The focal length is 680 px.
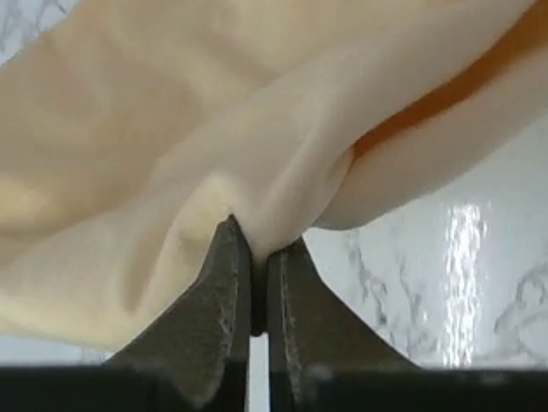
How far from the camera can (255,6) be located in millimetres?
288

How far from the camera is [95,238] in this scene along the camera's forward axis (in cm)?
19.6

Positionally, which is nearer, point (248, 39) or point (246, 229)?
point (246, 229)

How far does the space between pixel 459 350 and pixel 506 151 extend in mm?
84

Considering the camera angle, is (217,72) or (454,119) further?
(217,72)

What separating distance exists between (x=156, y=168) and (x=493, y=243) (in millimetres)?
136

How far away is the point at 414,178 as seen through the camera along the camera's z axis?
0.193 meters

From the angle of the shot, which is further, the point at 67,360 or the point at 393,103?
the point at 67,360

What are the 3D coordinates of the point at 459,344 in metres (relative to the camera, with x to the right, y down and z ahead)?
(0.075, 0.056, 0.283)

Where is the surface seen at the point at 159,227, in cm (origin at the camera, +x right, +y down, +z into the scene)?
(-2.9, 0.5, 17.7)

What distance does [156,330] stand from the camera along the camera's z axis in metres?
0.091

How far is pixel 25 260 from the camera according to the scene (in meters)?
0.217

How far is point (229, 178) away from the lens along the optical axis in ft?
0.471

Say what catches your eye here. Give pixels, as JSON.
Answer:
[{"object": "yellow-cream t-shirt", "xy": [243, 110]}]

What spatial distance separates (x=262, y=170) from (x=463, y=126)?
0.277ft

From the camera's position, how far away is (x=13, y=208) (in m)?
0.252

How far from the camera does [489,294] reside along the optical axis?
271mm

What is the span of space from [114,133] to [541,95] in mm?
167
